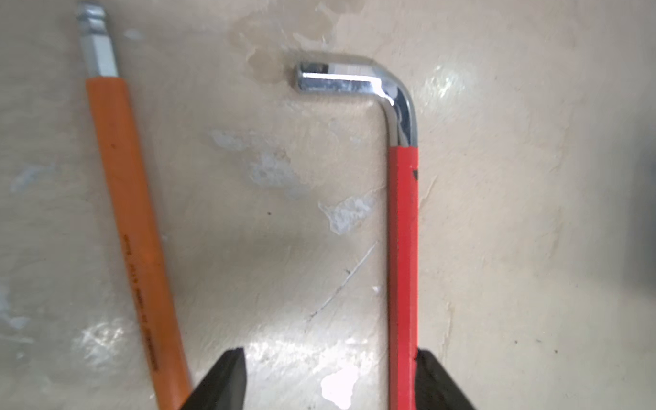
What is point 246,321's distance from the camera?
12.6 cm

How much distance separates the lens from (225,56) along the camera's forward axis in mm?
112

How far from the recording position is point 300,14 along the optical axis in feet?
0.390

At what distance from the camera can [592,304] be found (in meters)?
0.191

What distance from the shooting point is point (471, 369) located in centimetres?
16.5

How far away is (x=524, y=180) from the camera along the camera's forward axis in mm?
164

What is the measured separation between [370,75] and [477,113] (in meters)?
0.058

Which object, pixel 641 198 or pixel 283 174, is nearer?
pixel 283 174

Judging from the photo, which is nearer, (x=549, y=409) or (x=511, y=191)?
(x=511, y=191)

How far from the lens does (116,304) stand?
110 mm

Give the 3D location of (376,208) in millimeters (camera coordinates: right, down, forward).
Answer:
(20, 1, 138)

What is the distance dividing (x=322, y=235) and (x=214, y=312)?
0.158 feet

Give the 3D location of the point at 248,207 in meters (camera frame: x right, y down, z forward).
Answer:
(-0.030, 0.000, 0.121)

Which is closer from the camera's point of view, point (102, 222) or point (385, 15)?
point (102, 222)

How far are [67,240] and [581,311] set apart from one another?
0.249 m

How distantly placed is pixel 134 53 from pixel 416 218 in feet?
0.386

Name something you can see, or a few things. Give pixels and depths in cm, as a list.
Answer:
- red hex key (403, 257): 13.7 cm
- orange hex key (129, 216): 10.0 cm

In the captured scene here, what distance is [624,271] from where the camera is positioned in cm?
19.8
